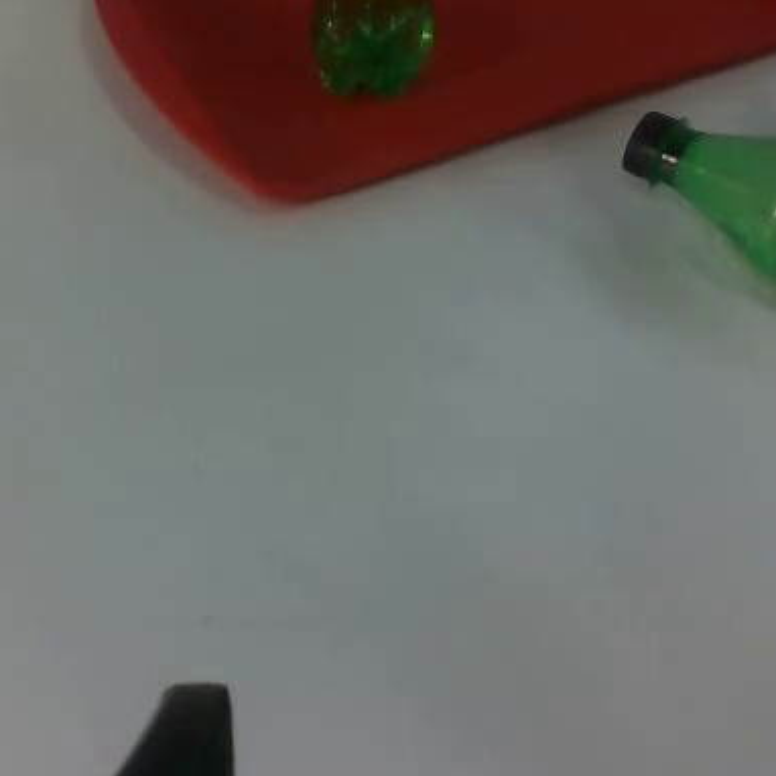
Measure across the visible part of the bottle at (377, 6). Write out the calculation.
True span: about 5.8 cm
Endpoints: (315, 6), (431, 6)
Span in the image = 431 - 315 = 116 px
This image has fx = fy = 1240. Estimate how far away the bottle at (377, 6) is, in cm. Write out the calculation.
Distance = focal length * true span / span in the image = 1240 * 5.8 / 116 = 62.0 cm
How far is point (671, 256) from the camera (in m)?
0.57
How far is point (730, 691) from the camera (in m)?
0.43
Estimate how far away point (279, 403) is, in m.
0.53
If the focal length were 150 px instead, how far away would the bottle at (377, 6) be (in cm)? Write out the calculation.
Distance = focal length * true span / span in the image = 150 * 5.8 / 116 = 7.5 cm
